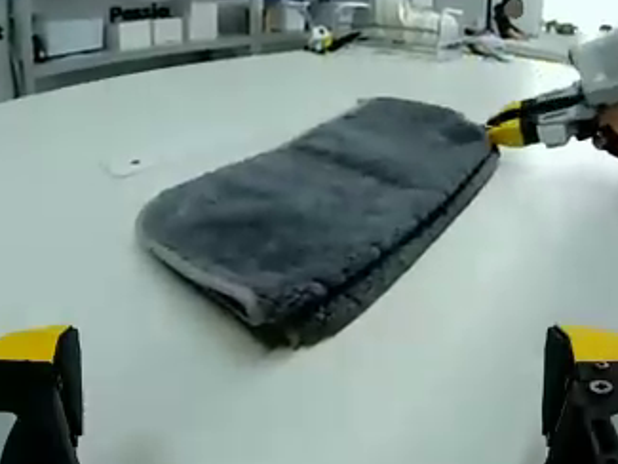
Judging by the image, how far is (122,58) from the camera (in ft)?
6.286

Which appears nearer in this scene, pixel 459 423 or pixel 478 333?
pixel 459 423

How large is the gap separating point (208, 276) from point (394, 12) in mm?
1343

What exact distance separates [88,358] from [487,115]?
0.638 m

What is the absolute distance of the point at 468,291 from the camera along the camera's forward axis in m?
0.230

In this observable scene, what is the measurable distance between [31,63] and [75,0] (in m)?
0.800

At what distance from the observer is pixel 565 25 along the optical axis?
289.8 centimetres

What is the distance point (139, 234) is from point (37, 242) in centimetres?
8.9

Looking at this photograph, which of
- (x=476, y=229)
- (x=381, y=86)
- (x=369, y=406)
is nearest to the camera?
(x=369, y=406)

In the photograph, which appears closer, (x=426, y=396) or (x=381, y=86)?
(x=426, y=396)

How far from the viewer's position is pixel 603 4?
3771 mm

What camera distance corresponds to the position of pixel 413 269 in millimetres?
252

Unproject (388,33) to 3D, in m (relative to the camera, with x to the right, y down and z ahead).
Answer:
(0.284, -0.686, 1.269)

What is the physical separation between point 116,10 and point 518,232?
2774 millimetres

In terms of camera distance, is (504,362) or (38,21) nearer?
(504,362)

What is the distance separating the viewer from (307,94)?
0.691m

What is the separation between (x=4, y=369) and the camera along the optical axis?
3.03 inches

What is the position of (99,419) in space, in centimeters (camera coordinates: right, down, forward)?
(-8.9, 8.6, 14.6)

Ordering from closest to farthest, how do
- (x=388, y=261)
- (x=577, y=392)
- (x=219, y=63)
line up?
(x=577, y=392), (x=388, y=261), (x=219, y=63)

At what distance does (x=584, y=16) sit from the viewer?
4.014m

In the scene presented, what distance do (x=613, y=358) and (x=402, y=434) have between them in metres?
0.095

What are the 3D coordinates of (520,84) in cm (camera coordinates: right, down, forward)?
(56.2, -36.7, 90.7)

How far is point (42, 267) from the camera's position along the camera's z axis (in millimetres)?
231
